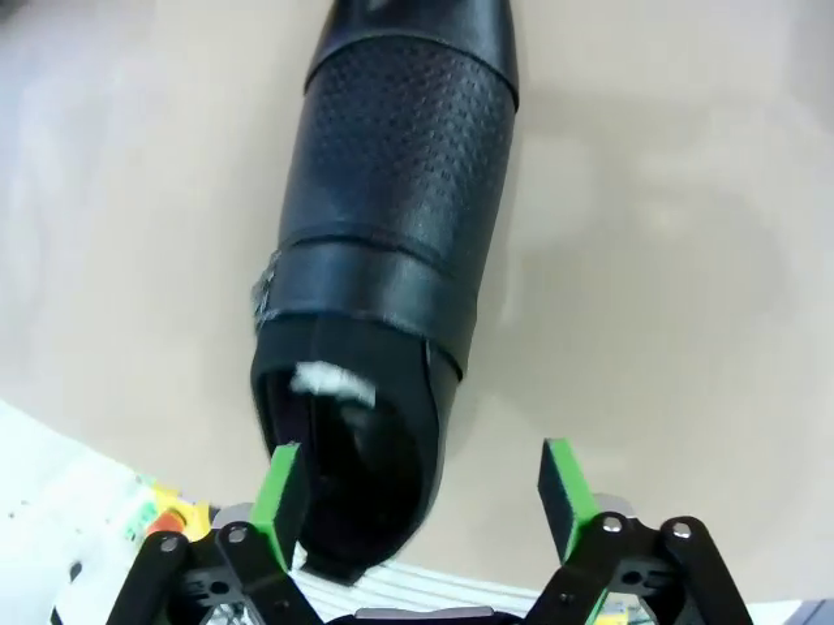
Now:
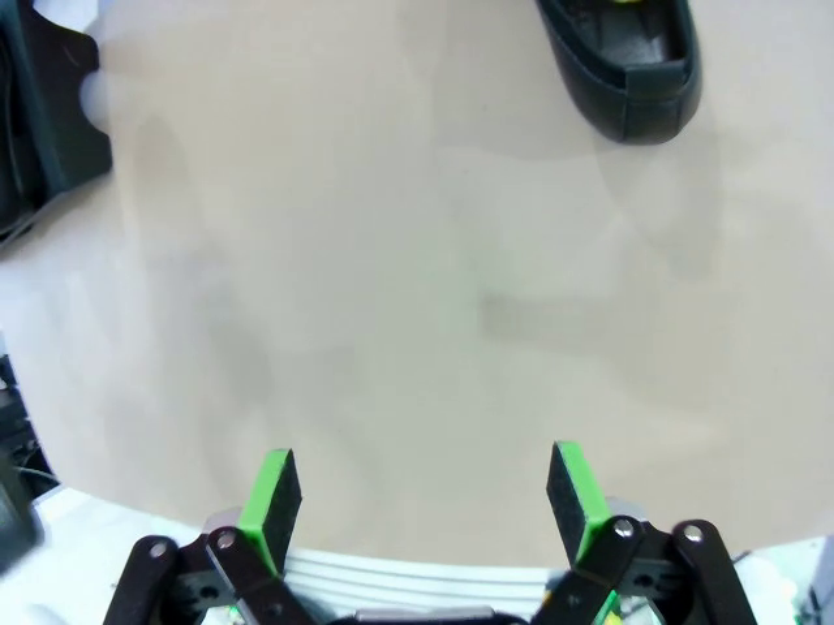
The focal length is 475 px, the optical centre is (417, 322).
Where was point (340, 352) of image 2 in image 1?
[533, 309]
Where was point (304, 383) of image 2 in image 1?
hidden
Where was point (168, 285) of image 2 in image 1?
[216, 116]
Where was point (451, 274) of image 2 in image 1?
[743, 257]
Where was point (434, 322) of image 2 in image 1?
[695, 310]
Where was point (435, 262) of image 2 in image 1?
[732, 233]
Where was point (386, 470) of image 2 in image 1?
[520, 481]
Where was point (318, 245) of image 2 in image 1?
[567, 136]
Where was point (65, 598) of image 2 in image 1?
out of view
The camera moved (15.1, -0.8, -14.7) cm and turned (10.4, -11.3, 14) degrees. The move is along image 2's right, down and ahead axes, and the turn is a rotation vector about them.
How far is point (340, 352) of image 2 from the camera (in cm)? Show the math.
Match in image 1: (533, 309)
Lens distortion: small
With the camera's turn undone = (533, 309) rotated by (-10.4, 11.3, -14) degrees = (643, 355)
Parallax in x = 643 - 340 = 303 px
Pixels from centre = 643 - 417 = 226 px
Depth = (focal length * move right - pixels from centre * move ahead) / parallax = (475 * 15.1 - 226 * (-14.7)) / 303 = (7172.5 - (-3322.2)) / 303 = 10494.7 / 303 = 34.6 cm
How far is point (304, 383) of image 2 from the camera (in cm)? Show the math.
Match in image 1: hidden, so can't triangulate
Depth ≈ 36.3 cm
